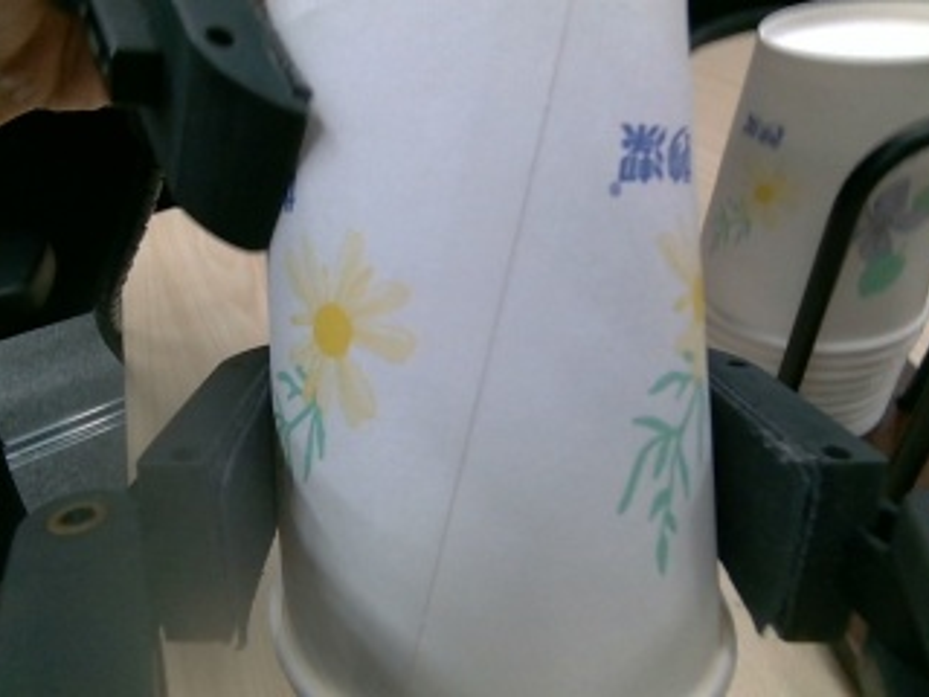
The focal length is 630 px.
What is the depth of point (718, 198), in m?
0.192
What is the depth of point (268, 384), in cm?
7.8
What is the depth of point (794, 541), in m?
0.062
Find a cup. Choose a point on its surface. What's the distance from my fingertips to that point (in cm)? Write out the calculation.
Where the fingertips would meet: at (475, 384), depth ≈ 11.2 cm
Cup: at (489, 297), depth ≈ 5.5 cm
Forward = object depth − fingertip depth = 5.5 − 11.2 = -5.7 cm
Right of the fingertips ≈ -0.3 cm
Down from the fingertips ≈ -1.1 cm
Distance = √(forward² + right² + down²) = √((-5.7)² + (-0.3)² + (-1.1)²) = 5.8 cm
